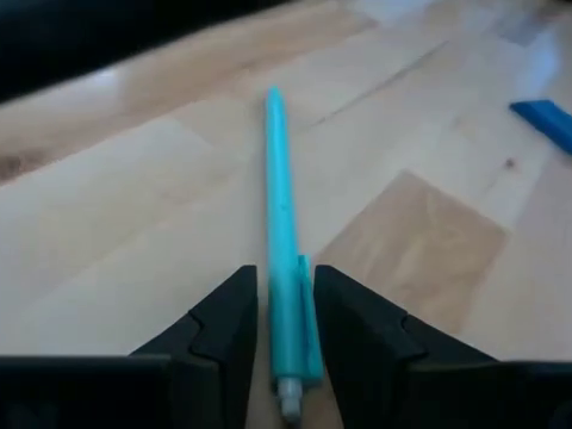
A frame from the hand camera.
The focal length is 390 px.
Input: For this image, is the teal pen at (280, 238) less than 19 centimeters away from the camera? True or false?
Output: true
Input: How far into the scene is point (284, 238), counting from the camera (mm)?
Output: 111
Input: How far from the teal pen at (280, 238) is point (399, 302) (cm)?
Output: 3.8
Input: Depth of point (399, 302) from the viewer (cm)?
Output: 11.1
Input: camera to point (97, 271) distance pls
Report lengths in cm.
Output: 9.7
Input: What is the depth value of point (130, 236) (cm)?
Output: 10.6
